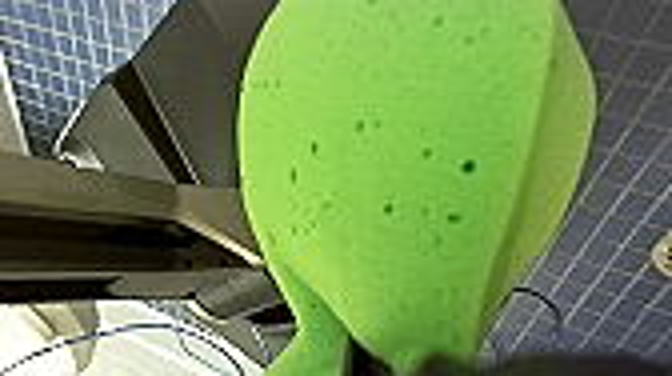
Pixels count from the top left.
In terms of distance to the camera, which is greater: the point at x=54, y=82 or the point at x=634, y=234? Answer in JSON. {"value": "point at x=54, y=82"}
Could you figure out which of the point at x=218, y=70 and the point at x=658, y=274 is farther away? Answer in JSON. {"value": "point at x=658, y=274"}
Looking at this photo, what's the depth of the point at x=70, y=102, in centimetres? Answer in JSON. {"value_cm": 89.7}
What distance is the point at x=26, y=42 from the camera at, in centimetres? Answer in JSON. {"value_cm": 84.6}
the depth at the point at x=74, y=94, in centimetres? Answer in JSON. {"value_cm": 87.9}
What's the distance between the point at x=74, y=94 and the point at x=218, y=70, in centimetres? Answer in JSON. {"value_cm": 68.2}
